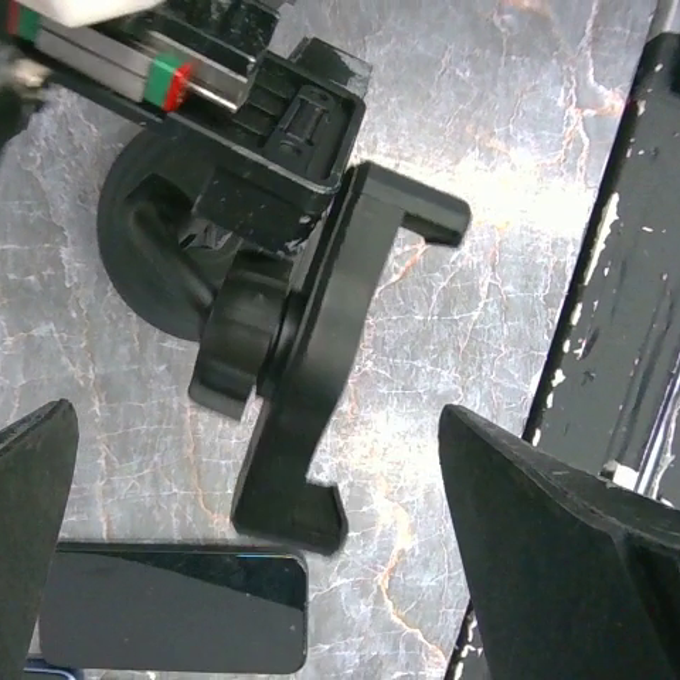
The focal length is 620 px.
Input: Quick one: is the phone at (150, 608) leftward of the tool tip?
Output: yes
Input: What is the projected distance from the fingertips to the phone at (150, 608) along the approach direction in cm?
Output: 1.9 centimetres more.
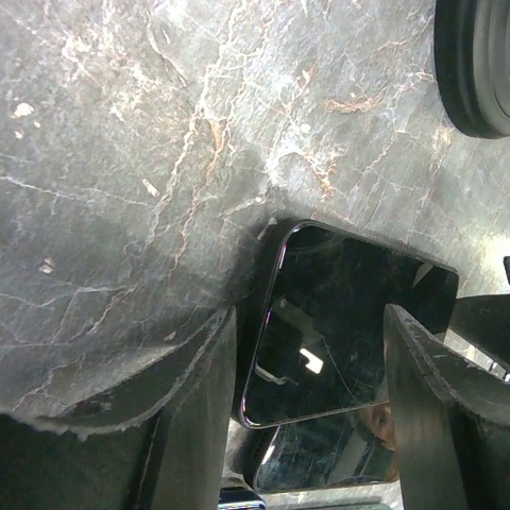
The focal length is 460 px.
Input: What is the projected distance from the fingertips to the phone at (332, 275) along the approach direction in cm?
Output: 2.0 centimetres more.
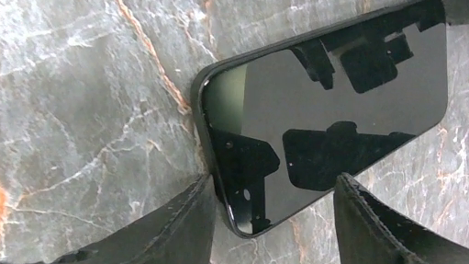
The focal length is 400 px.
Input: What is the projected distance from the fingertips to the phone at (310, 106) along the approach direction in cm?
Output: 3.1 centimetres more.
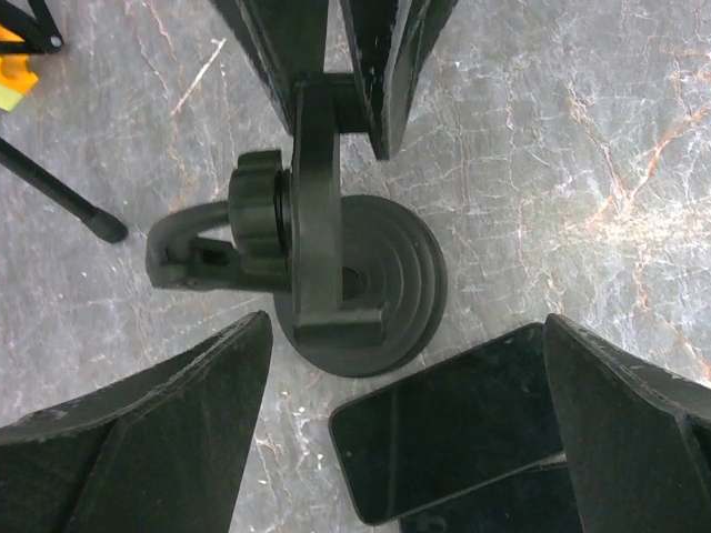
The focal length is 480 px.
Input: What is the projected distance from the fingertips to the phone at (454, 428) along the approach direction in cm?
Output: 2.3 centimetres more.
